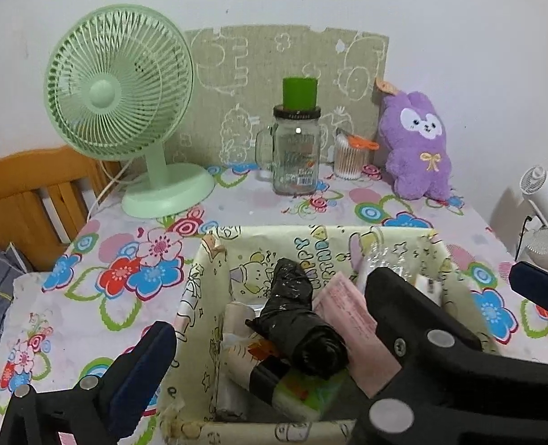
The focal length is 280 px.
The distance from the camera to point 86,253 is 34.6 centimeters.
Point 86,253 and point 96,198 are 26.2 centimeters apart.
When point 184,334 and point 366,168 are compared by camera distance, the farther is point 366,168.
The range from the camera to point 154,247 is 35.3 centimeters.
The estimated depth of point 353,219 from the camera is 39.7 centimeters.
